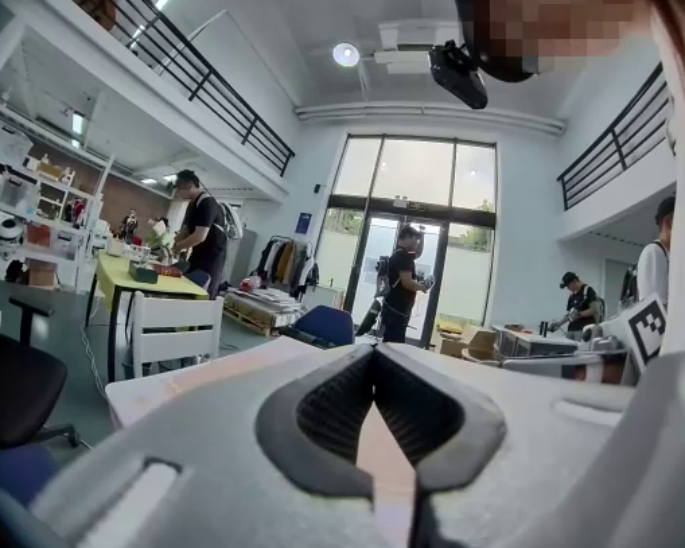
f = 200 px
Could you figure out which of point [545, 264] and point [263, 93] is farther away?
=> Point [263, 93].
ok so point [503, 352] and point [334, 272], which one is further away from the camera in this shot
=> Point [334, 272].
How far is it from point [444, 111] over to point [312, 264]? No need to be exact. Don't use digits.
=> Four hundred six centimetres.
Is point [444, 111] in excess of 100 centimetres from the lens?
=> Yep.
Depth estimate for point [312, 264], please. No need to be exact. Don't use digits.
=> Three hundred seventy-five centimetres.
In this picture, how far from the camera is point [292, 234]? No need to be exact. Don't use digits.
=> Four hundred twenty-seven centimetres.
